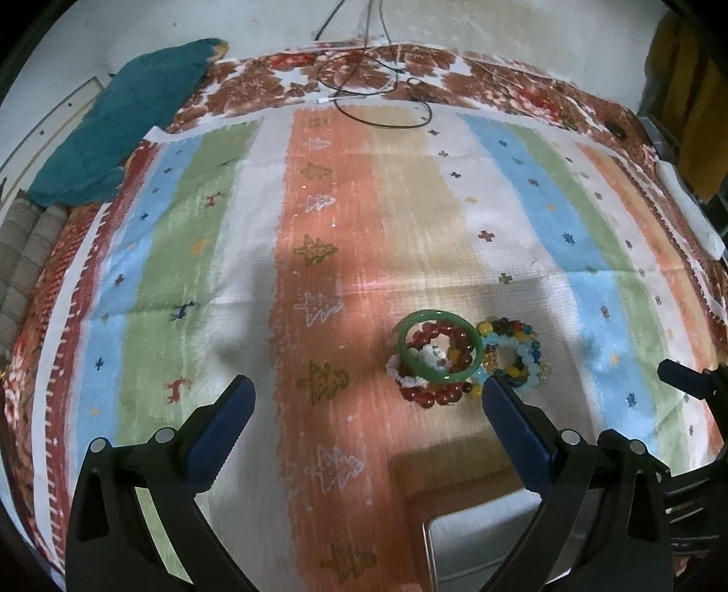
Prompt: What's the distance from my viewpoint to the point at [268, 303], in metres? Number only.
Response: 0.243

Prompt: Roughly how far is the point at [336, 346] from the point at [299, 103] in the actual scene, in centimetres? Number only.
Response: 49.2

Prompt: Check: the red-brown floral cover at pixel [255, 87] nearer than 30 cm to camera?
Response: No

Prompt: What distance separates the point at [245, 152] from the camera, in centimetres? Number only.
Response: 35.9

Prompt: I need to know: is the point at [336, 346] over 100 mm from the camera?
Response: Yes

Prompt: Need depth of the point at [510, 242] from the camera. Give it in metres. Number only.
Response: 0.293

